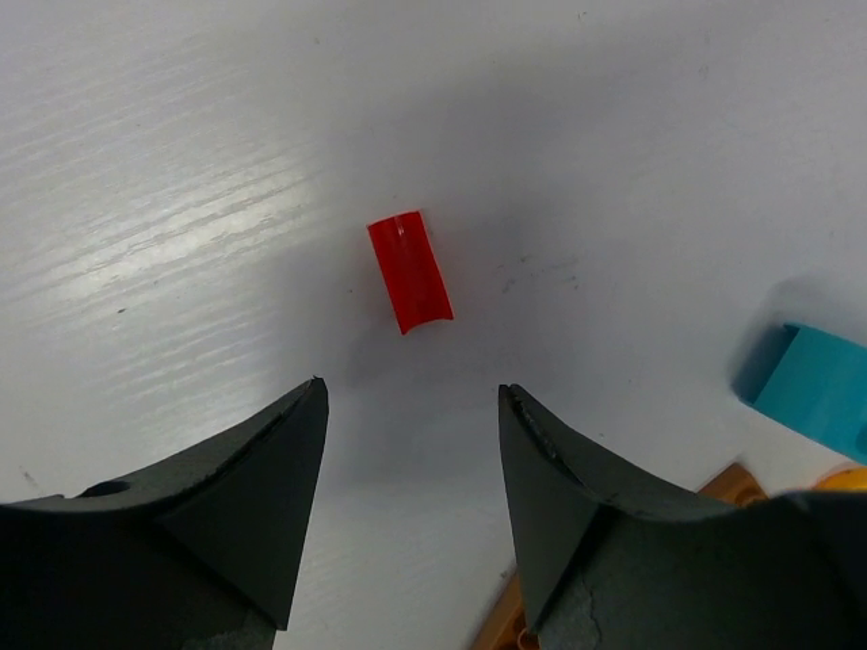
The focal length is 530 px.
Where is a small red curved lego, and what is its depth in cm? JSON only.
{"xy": [401, 247], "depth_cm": 15.6}
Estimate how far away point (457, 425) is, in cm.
18.1
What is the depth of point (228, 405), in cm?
16.8
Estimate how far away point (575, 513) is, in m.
0.07
